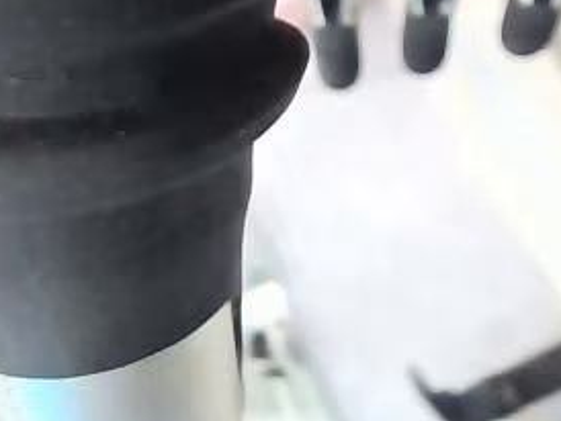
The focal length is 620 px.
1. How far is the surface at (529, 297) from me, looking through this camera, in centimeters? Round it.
67
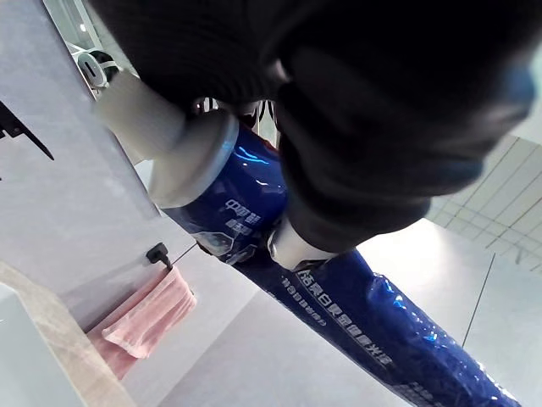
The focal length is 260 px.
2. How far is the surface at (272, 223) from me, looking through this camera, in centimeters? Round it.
11
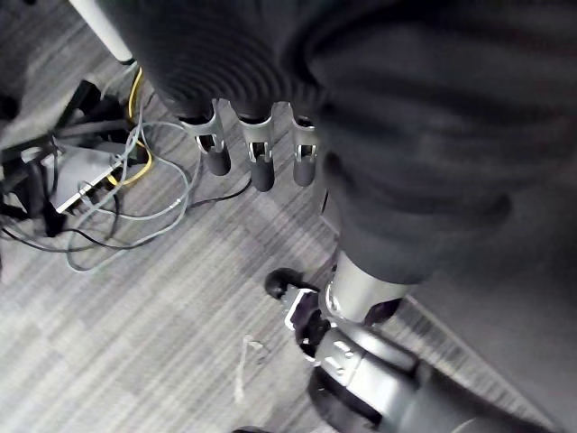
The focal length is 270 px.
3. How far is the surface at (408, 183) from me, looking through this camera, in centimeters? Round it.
9
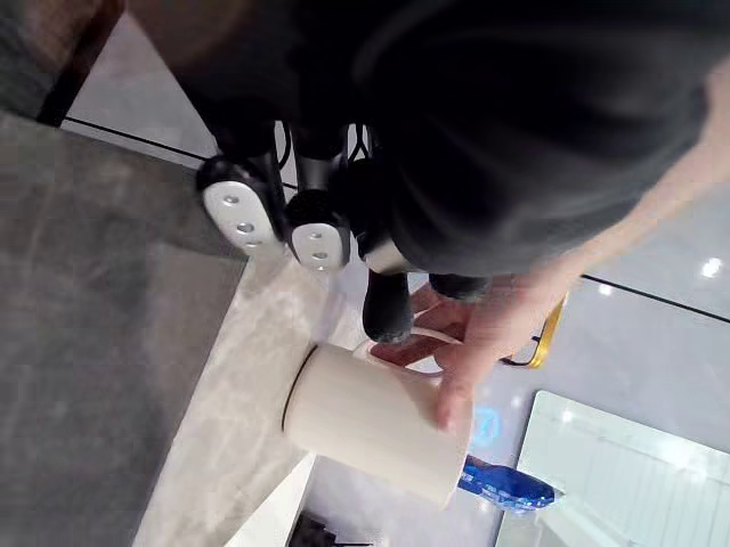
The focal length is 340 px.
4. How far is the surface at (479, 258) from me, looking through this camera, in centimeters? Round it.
7
